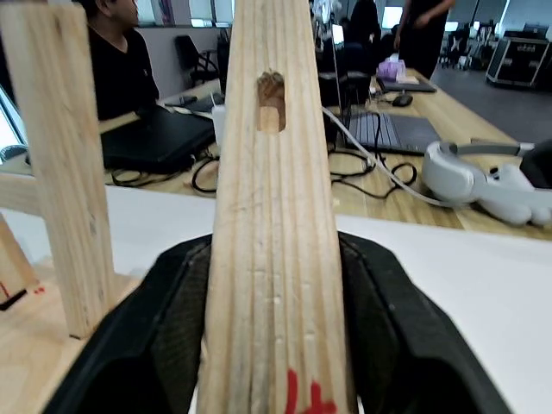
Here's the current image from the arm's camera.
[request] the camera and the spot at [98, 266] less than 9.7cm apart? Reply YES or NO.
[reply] NO.
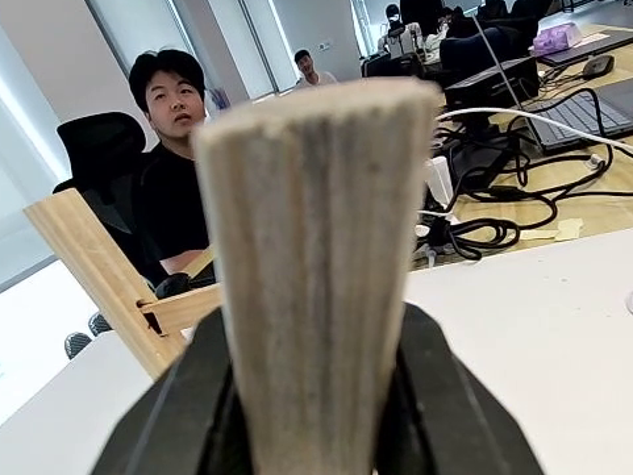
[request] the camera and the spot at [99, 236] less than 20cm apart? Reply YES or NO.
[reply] NO.
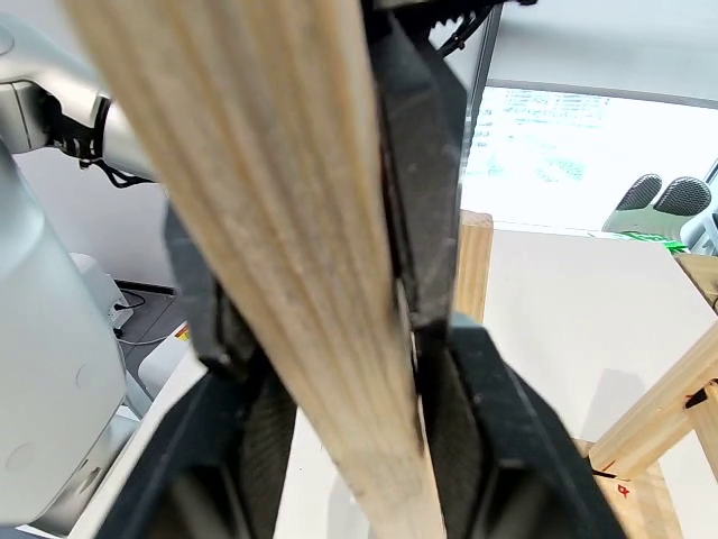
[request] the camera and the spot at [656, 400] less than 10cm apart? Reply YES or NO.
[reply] NO.
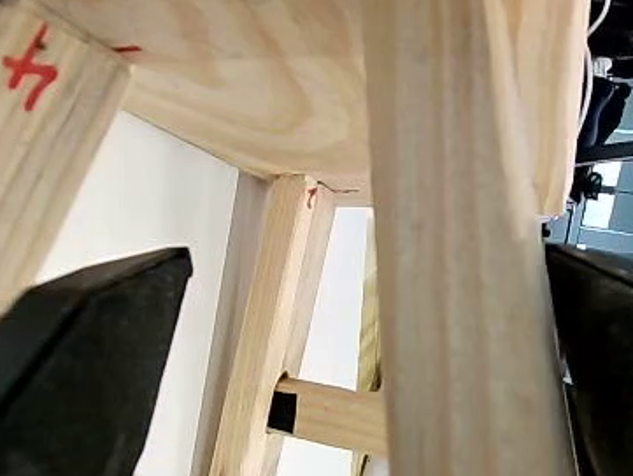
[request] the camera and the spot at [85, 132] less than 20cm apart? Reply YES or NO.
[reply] YES.
